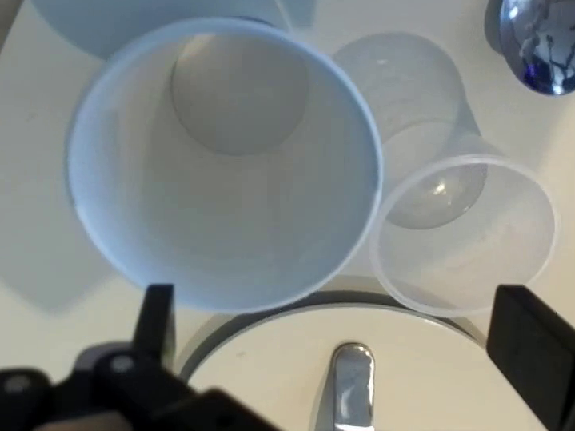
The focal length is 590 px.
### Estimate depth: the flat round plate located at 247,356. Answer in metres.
0.325 m.

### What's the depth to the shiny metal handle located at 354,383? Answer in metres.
0.319 m.

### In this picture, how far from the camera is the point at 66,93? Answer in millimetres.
272 mm.

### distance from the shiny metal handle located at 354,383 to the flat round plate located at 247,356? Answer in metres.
0.060 m.

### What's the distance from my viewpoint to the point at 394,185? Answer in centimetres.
29.5 cm.

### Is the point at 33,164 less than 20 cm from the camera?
No.

